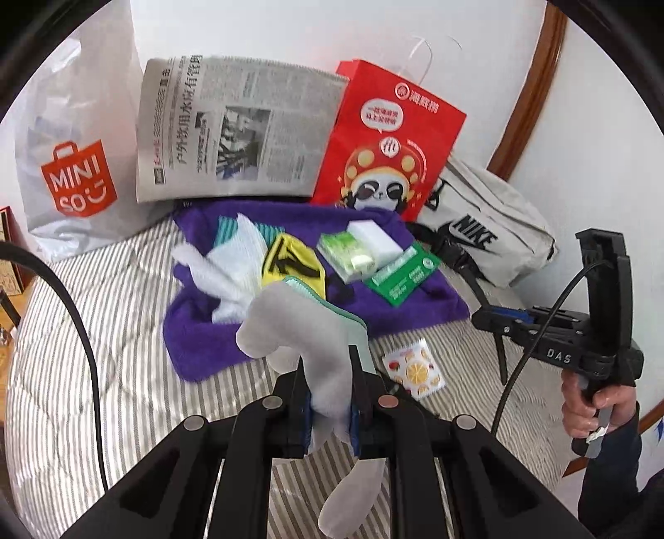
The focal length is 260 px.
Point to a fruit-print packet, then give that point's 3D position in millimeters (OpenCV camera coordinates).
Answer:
[415,371], at (98, 94, 261)

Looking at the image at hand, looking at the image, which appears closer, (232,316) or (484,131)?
(232,316)

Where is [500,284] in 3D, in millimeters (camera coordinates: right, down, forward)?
(384, -6, 471)

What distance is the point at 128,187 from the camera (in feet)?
0.697

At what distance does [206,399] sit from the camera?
18.2 centimetres

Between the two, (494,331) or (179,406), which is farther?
(494,331)

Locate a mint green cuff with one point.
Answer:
[356, 333]

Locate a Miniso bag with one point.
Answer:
(75, 166)

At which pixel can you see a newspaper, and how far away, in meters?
(237,133), 0.273 meters

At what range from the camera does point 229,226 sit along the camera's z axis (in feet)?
0.997

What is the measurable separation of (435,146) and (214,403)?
0.490 m

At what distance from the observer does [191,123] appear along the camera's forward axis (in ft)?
0.774

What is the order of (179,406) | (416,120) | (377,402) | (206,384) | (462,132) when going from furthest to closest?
(462,132), (416,120), (206,384), (179,406), (377,402)

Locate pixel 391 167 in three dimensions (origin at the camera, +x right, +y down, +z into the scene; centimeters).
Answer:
(10.7, -20.0, 38.3)

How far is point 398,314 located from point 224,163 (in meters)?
0.291

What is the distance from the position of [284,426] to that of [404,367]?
21.9cm

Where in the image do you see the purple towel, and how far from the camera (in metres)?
[199, 344], 0.189 metres

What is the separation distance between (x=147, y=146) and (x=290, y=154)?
0.196 m

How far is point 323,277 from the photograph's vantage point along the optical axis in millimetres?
294

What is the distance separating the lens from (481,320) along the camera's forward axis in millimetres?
206

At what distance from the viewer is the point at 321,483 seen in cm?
15.9

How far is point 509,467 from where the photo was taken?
0.138 feet
